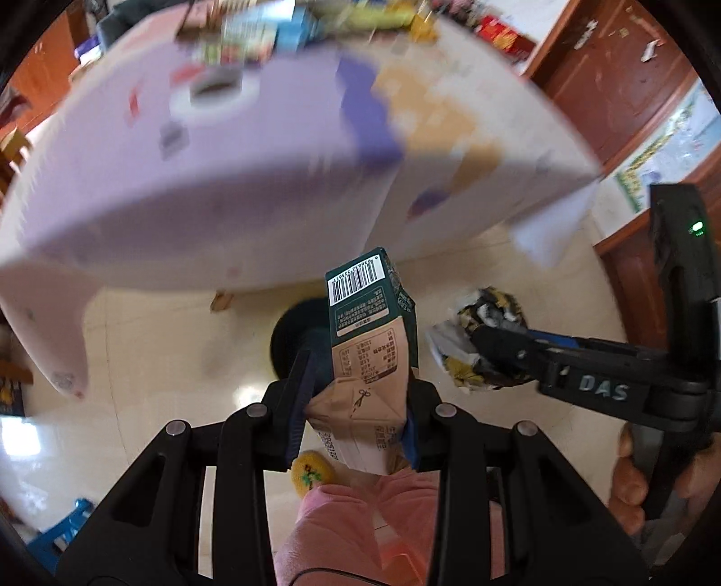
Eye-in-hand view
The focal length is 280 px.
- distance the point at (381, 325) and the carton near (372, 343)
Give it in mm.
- Straight line: 9 mm.
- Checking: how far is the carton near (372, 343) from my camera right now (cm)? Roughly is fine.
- Depth: 11 cm.
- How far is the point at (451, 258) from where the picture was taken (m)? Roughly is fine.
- About 0.92 m.
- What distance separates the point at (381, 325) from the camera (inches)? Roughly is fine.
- The camera is 5 in from the point at (381, 325).
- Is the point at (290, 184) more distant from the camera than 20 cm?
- no
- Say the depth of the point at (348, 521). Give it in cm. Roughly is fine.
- Estimated at 41 cm.
